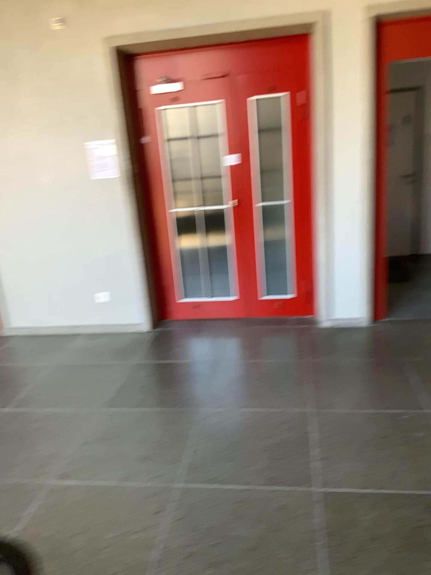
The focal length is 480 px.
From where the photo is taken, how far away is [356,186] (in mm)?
3812

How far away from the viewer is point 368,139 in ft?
12.5

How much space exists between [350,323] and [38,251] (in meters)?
2.87

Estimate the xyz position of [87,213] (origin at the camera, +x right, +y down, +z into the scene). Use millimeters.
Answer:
(-1113, -594, 4172)

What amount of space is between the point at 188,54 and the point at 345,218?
6.08 ft

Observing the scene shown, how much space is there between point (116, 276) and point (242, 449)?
222 centimetres

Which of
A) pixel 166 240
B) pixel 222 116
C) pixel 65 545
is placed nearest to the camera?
pixel 65 545

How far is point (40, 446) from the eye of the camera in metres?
2.78

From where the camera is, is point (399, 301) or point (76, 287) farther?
point (399, 301)

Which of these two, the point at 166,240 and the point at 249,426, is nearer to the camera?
the point at 249,426

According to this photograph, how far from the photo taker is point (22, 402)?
3324mm

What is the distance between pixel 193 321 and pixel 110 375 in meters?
1.18

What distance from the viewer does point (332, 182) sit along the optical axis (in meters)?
3.82

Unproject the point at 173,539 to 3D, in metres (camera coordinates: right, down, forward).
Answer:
(-0.18, 1.11, 2.04)

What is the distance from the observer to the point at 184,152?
4.17 meters

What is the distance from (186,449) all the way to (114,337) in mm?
1952

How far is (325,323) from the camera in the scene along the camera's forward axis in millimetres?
4176

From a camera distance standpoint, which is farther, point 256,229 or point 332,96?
point 256,229

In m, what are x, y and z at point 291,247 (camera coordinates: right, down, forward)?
(0.69, -0.30, 4.23)

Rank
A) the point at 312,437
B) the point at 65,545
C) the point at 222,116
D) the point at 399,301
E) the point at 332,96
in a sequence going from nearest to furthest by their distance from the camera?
the point at 65,545 → the point at 312,437 → the point at 332,96 → the point at 222,116 → the point at 399,301

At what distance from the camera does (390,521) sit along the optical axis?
2.05m

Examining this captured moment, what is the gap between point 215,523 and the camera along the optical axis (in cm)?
211

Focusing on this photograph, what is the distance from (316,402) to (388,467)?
2.29 ft
